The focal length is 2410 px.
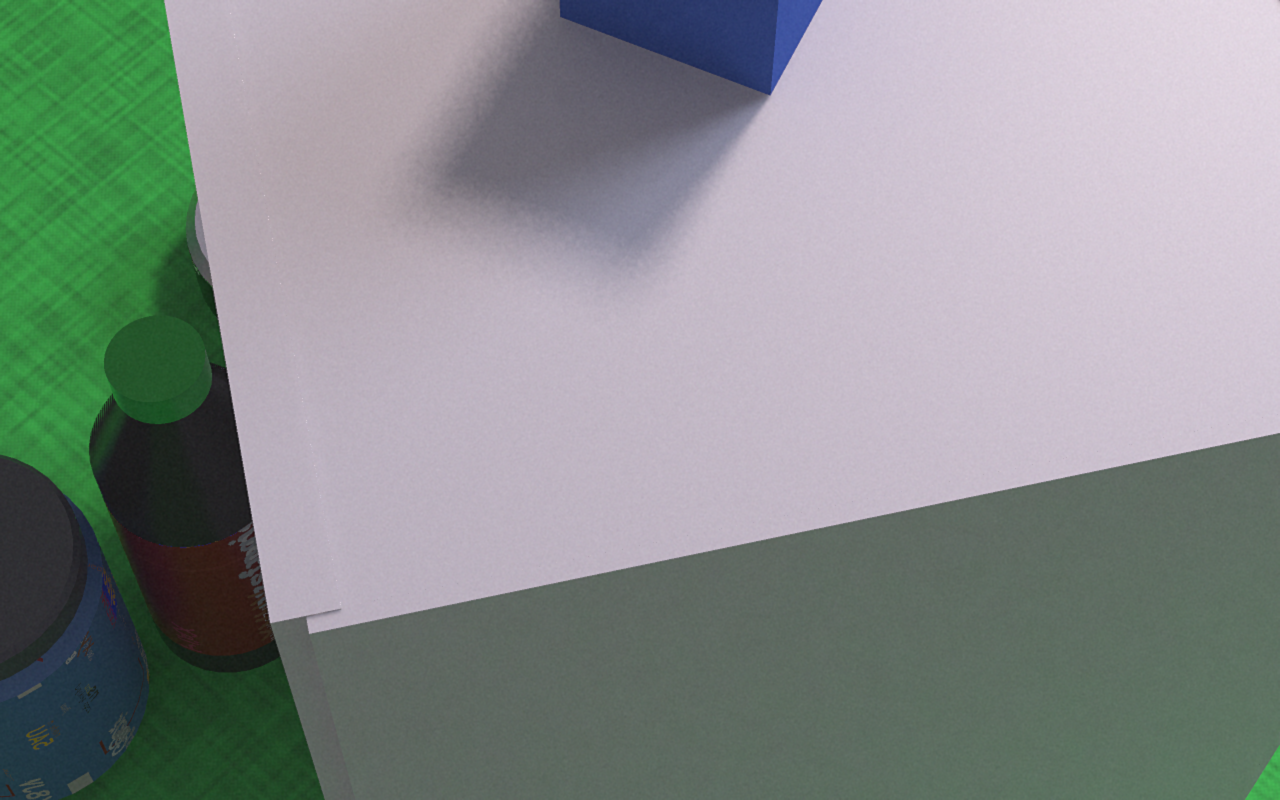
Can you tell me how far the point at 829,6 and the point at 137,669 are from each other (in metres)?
0.404

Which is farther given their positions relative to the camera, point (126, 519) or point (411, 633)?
point (126, 519)

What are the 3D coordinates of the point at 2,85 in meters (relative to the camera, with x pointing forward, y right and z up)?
(0.970, -0.257, 0.127)

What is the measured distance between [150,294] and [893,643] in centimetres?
48.3

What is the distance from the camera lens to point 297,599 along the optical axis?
1.464 ft

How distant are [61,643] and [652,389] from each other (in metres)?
0.340

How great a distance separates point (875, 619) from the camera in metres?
0.499

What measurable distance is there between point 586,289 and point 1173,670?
182 mm

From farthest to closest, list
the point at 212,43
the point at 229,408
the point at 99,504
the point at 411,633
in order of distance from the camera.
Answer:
1. the point at 99,504
2. the point at 229,408
3. the point at 212,43
4. the point at 411,633

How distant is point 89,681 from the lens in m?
0.770

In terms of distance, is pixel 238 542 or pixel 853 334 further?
pixel 238 542

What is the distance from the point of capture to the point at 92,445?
29.63 inches

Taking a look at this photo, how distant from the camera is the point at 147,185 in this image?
946 millimetres

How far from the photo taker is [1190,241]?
487mm

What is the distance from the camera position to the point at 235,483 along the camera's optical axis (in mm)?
744

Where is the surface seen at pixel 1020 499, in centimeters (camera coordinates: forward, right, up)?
(46.4, 7.3, -1.9)

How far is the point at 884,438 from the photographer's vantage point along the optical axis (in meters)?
0.464
